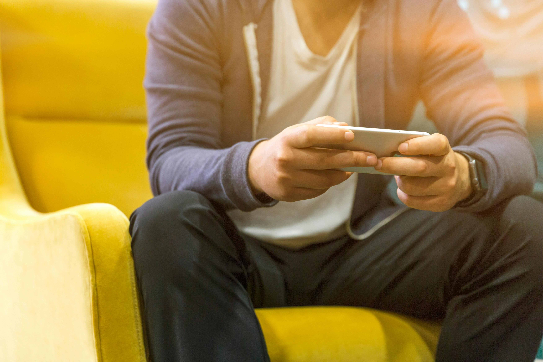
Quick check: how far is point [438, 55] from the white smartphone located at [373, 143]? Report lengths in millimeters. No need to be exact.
407
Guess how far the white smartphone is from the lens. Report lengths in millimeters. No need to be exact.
604
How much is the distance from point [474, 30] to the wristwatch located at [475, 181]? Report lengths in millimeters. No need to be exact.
339
